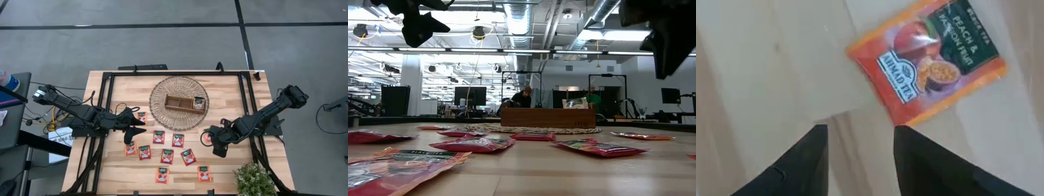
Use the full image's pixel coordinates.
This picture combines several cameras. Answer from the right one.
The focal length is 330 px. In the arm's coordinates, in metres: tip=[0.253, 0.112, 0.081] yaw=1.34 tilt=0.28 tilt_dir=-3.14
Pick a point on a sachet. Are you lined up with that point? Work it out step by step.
Sachet: pixel (928, 62)
Where the gripper would land: (857, 95)
Gap right in the picture ≈ 0.043 m
Gap up in the picture ≈ 0.021 m
Picture right, in the arm's axes = (cos(yaw), sin(yaw)) = (cos(1.34), sin(1.34)) = (0.229, 0.973)
Picture up, in the arm's axes = (-sin(yaw), cos(yaw)) = (-0.973, 0.229)
Move = gap right * picture right + gap up * picture up = 0.043 * (0.229, 0.973) + 0.021 * (-0.973, 0.229) = (-0.011, 0.047) m
Target = tip + move = (0.253, 0.112) + (-0.011, 0.047) = (0.242, 0.159) m
Length of the move = sqrt((-0.011)^2 + 0.047^2) = 0.048 m
Lined up (within 0.02 m)? 0.048 >= 0.02, so no
